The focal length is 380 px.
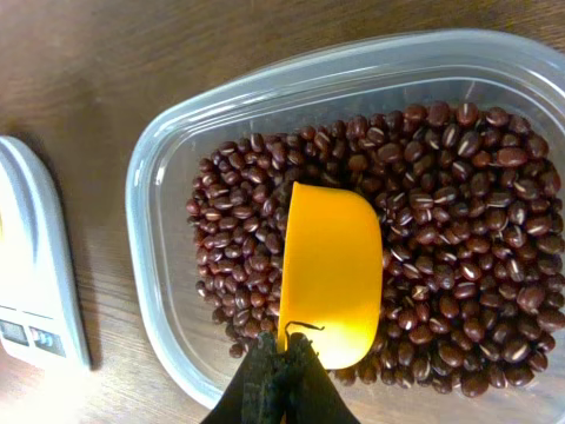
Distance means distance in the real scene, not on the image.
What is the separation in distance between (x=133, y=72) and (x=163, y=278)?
0.546 ft

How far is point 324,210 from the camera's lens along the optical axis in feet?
0.39

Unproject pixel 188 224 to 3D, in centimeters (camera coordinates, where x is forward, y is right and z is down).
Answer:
(17.0, -4.2, 0.5)

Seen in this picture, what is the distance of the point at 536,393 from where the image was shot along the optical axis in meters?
0.15

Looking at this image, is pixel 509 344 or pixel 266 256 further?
pixel 266 256

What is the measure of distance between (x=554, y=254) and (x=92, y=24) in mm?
316

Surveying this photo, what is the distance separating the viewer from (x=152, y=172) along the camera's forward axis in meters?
0.15

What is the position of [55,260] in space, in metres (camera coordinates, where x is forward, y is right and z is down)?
(0.319, -0.189, 0.041)

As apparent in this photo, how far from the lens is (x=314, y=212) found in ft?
0.38

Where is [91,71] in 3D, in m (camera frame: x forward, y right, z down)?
(0.287, -0.144, -0.106)

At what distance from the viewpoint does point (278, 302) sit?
153 mm

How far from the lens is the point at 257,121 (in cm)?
13.6

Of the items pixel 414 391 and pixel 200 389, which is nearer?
pixel 200 389

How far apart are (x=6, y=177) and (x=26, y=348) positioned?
0.18 m

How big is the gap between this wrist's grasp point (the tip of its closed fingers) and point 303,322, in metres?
0.01

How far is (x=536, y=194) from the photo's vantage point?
109mm

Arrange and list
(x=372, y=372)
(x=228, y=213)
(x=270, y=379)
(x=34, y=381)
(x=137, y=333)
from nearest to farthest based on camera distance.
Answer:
(x=270, y=379), (x=372, y=372), (x=228, y=213), (x=137, y=333), (x=34, y=381)

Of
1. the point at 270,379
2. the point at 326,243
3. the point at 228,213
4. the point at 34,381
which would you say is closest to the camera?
the point at 270,379

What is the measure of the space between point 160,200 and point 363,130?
0.282ft

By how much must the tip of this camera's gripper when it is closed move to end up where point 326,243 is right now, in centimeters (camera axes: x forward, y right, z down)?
(1.8, 1.2, -2.5)

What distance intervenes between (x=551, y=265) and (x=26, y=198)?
350mm

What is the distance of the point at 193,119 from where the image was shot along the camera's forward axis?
5.22 inches

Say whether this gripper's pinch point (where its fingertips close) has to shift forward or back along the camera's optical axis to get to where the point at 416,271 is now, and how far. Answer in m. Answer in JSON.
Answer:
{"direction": "forward", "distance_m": 0.033}

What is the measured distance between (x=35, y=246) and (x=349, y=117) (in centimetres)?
29.8

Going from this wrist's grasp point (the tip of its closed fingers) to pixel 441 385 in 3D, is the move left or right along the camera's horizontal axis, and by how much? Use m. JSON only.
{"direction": "right", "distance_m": 0.051}

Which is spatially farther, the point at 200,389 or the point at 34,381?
the point at 34,381

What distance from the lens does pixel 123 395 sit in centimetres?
32.3
